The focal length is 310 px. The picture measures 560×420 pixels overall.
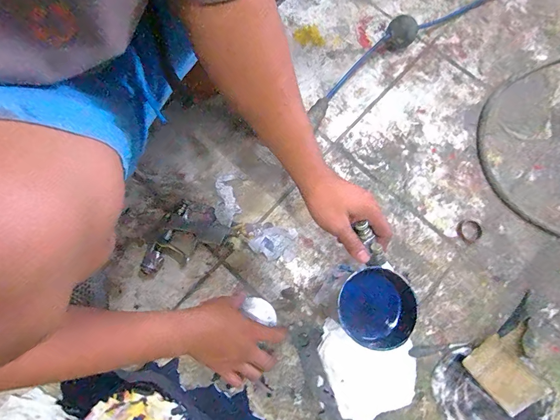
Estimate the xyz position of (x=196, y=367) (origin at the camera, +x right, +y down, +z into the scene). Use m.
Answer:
(-0.139, 0.262, 0.516)

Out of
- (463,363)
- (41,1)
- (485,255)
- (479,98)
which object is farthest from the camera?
(479,98)

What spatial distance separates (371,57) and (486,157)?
11.66 inches

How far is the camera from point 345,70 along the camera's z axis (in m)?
0.630

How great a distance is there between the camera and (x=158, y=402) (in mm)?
489

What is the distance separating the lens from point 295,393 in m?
0.503

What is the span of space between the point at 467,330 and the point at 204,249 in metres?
0.454

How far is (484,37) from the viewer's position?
25.40 inches

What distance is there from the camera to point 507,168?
22.89 inches

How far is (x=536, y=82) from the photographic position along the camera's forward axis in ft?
2.027

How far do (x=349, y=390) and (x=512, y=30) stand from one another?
783mm

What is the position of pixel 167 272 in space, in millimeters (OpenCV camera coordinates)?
(-196, 109, 538)

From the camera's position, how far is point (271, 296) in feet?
1.743

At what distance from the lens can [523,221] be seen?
0.561 m

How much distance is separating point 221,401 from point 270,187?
0.366 meters

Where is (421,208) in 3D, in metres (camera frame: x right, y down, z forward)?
(0.258, -0.002, 0.567)

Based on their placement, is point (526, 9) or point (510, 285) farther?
point (526, 9)

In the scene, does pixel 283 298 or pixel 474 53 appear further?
pixel 474 53

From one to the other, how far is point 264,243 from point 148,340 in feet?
0.821

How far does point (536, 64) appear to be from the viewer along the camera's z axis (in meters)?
0.626

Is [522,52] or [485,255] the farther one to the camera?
[522,52]

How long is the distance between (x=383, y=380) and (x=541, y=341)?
0.266m

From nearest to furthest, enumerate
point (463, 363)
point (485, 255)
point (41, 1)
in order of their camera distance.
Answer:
point (41, 1)
point (463, 363)
point (485, 255)
